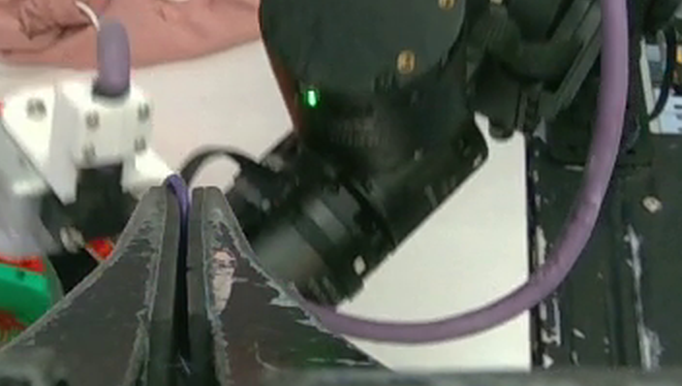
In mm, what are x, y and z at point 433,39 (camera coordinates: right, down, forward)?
(23, -40, 219)

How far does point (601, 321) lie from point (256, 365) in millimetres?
546

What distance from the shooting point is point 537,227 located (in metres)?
0.62

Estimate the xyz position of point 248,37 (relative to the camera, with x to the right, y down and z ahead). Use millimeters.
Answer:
(-80, -133, 710)

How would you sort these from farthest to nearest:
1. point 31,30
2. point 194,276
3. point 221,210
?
point 31,30 → point 221,210 → point 194,276

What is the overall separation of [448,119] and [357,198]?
4.3cm

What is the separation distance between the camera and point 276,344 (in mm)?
82

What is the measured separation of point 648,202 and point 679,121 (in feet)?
0.26

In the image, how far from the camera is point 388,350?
582 mm

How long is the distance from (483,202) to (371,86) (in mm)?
431

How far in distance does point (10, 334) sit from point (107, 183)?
410 millimetres

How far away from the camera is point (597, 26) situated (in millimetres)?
309

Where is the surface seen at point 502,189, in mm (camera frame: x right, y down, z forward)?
(113, -5, 640)

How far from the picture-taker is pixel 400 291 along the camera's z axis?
0.60 m

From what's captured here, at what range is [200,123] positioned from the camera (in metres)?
0.67

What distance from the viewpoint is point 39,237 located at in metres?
0.21

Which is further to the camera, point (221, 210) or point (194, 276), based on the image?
point (221, 210)

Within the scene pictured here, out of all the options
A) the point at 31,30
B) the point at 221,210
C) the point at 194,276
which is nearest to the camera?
the point at 194,276

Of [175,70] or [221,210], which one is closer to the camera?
[221,210]

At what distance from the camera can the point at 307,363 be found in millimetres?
76

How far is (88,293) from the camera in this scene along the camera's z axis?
94 millimetres

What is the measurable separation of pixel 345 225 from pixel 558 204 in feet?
1.26
